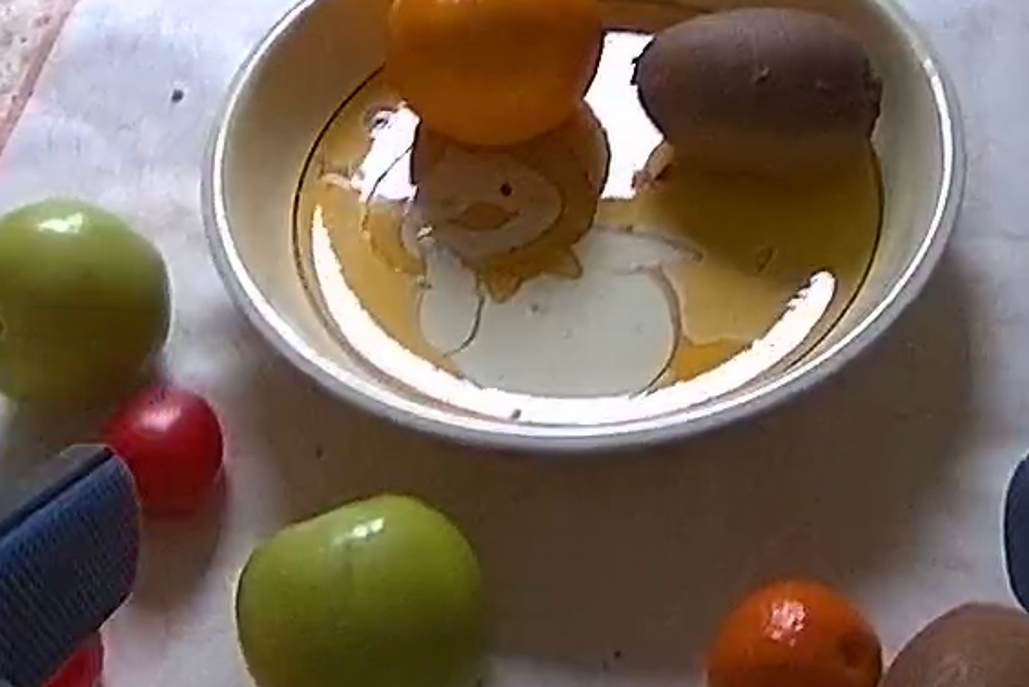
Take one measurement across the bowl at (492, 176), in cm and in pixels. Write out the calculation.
Physical size ~ 19.4 cm
Endpoints: (206, 176), (962, 176)
Size in pixels = 962 - 206 = 756 px
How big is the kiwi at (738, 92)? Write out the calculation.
Physical size ~ 6.5 cm
Endpoints: (638, 92), (880, 92)
Size in pixels = 880 - 638 = 242 px
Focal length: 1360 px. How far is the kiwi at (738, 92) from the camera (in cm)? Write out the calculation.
Depth = focal length * physical size / size in pixels = 1360 * 6.5 / 242 = 36.5 cm
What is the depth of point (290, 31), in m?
0.389
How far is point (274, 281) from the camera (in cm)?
34.0
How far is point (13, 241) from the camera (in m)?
0.316
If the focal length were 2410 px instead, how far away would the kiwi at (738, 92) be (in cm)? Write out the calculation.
Depth = focal length * physical size / size in pixels = 2410 * 6.5 / 242 = 64.7 cm
